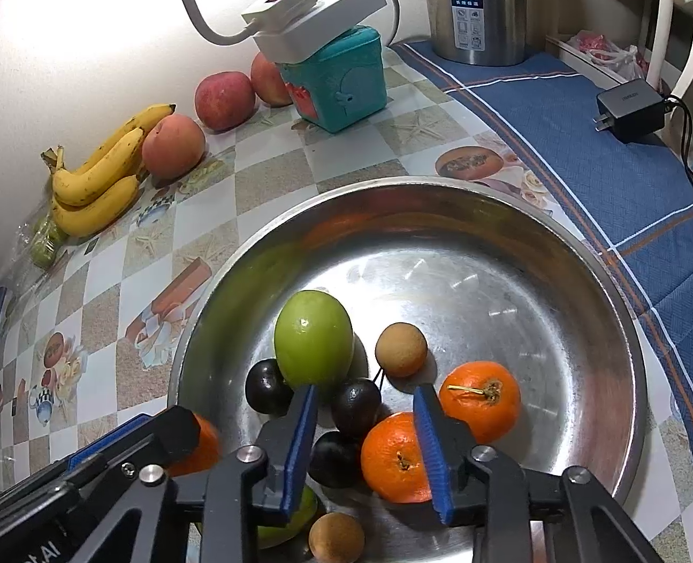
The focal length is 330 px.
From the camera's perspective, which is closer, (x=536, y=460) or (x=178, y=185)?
(x=536, y=460)

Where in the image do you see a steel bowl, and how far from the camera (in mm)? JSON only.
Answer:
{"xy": [551, 273], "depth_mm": 151}

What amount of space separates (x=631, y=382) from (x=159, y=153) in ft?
1.334

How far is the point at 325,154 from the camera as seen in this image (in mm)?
266

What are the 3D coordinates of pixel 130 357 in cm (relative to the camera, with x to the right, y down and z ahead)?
(-17.0, 5.5, 21.2)

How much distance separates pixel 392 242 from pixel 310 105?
0.166 metres

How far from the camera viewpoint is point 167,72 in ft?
1.072

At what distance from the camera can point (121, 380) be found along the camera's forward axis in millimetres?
204

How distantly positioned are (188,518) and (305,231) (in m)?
0.162

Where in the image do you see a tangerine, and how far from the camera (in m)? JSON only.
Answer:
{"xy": [482, 396], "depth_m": 0.116}

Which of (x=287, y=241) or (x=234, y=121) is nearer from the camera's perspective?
(x=287, y=241)

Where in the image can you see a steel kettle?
[477, 0]

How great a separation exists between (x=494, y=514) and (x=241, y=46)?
19.26 inches

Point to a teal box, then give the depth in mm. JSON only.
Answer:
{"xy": [343, 80], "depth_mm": 239}

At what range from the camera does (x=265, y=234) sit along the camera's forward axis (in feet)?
0.618

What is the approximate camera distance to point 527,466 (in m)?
0.120

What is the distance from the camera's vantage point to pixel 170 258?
25.1cm

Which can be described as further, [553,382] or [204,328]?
[204,328]

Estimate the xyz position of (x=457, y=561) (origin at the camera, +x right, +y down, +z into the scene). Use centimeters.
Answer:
(5.0, 12.9, 10.4)

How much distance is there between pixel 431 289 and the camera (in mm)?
181

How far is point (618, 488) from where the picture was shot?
7.8 centimetres

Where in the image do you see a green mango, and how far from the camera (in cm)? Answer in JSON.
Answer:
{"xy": [313, 340], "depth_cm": 14.4}
